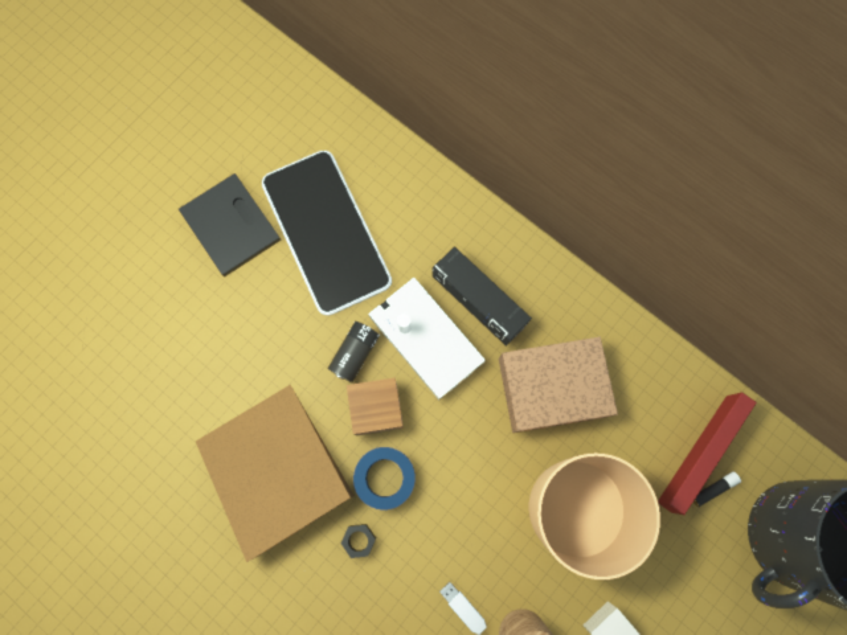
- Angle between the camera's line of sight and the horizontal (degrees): 78
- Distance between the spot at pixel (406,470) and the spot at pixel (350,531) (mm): 70
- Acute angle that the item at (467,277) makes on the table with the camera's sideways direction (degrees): 44
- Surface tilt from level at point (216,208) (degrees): 0
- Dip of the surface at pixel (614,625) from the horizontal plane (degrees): 0
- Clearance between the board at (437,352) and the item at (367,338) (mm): 4
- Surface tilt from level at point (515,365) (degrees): 0
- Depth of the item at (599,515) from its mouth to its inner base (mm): 75
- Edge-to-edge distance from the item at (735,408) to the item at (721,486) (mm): 6
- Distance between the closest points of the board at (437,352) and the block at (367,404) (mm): 19
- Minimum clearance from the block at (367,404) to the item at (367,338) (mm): 4
